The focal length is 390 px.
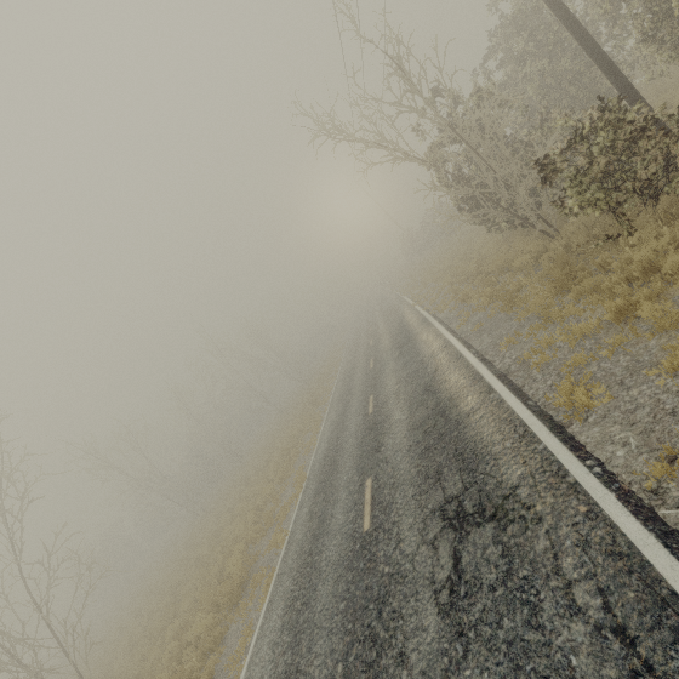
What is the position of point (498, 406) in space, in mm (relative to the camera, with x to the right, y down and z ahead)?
(2898, 1220, 7089)

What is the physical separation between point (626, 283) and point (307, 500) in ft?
32.9

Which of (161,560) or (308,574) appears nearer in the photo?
(308,574)

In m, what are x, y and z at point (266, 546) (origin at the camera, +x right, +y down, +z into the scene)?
(-2.41, 6.78, 12.84)

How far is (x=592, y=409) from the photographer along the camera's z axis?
543 cm

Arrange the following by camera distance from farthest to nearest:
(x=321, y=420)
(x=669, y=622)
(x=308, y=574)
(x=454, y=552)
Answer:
(x=321, y=420), (x=308, y=574), (x=454, y=552), (x=669, y=622)

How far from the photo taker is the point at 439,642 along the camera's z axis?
4326mm

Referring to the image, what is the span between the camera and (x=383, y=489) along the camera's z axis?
817 cm

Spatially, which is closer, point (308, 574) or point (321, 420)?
point (308, 574)

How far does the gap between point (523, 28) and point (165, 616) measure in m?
26.2

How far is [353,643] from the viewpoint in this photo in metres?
5.43

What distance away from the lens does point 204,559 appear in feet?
57.4

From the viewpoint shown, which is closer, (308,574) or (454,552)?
(454,552)

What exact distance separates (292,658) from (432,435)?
4.56 metres

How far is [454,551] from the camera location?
17.0 ft

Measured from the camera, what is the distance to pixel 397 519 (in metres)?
6.88

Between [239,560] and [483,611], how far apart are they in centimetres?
1010

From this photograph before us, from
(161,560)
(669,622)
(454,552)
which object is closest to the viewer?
(669,622)

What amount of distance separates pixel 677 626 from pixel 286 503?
12888mm

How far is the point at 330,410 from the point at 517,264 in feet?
39.2

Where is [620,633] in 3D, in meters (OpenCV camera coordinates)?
(2.22, 2.32, 3.12)

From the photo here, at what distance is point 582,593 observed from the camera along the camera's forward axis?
356 centimetres

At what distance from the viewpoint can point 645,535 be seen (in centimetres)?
353
